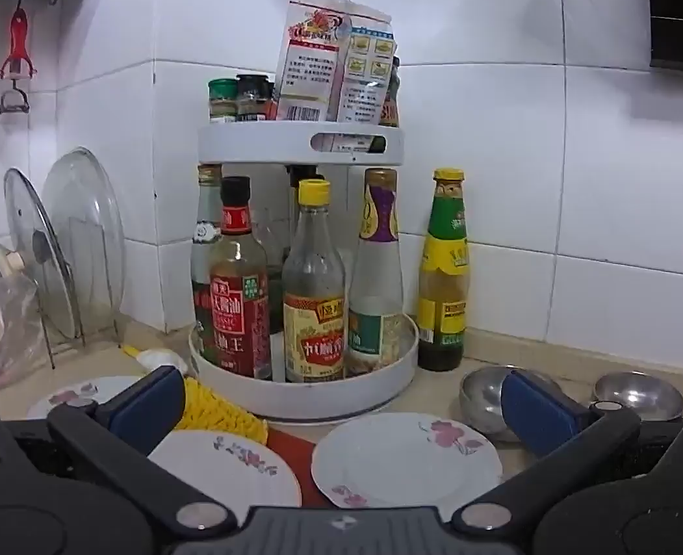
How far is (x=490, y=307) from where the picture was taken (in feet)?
2.163

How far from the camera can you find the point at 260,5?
0.671 m

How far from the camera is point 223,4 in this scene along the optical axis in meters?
0.613

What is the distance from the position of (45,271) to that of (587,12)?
2.632ft

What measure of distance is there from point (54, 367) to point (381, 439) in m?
0.472

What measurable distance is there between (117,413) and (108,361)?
2.072 ft

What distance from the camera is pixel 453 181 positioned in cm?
58.4

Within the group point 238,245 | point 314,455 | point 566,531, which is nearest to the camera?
point 566,531

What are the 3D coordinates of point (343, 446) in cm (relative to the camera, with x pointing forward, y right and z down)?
(45.9, 0.2, 16.6)

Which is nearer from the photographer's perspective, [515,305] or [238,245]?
[238,245]

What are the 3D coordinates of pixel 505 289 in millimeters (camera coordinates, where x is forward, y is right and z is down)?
(643, 225, 18)

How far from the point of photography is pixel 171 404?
4.57 inches

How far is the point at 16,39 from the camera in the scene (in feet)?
1.938

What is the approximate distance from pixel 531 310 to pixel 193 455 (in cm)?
46.4

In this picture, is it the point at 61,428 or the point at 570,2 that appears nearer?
the point at 61,428

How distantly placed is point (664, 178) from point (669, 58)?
15.3cm

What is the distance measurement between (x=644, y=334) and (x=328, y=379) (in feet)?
1.350

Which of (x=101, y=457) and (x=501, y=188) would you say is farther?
(x=501, y=188)

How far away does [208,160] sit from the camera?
0.504m

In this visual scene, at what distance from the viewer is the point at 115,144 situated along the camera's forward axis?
0.628m

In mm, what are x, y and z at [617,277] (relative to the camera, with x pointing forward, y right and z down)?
(551, 353, 2)

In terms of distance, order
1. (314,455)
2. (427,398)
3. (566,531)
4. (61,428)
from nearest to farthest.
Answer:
1. (566,531)
2. (61,428)
3. (314,455)
4. (427,398)

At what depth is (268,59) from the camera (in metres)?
0.712
